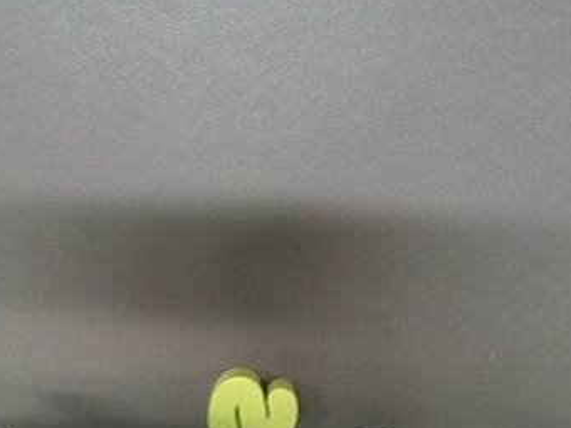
The photo places the point at [521, 113] at a depth of 7.2 in.
In this image, the depth of the point at [162, 329] is roughly 7.3 in.
The estimated depth of the point at [86, 338] from the camera is 7.2 in.
From where the picture was taken, the point at [217, 380] is about 7.4 in away.
